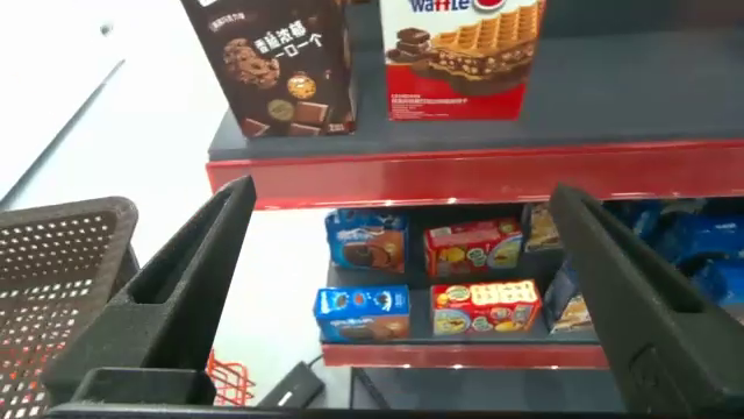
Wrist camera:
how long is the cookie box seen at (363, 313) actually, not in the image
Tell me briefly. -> About 4.9in.
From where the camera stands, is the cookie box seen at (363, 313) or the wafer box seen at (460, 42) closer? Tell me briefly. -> The wafer box is nearer.
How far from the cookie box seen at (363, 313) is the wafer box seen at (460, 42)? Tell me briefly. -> Just about 14.9in.
